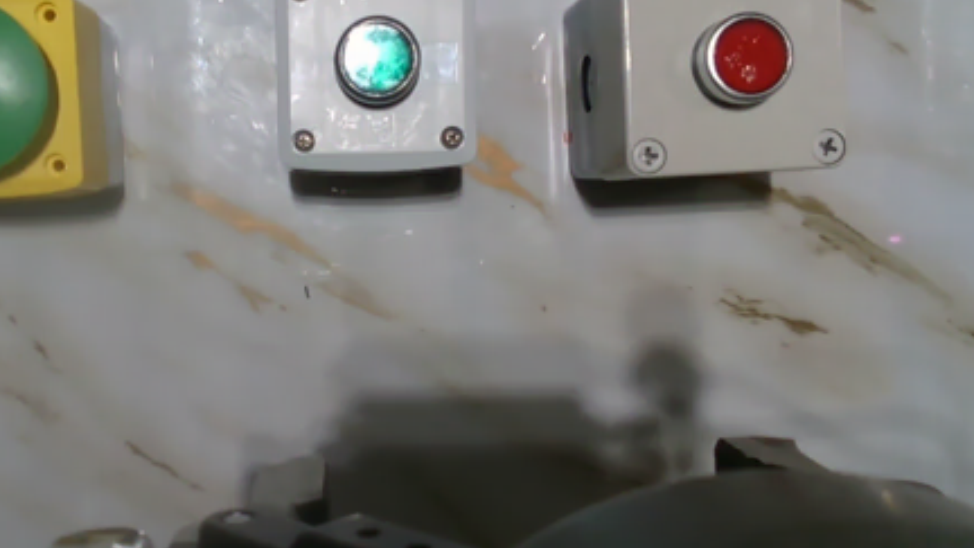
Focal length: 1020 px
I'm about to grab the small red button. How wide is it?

I'd put it at 24 mm.

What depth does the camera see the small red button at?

The depth is 330 mm.

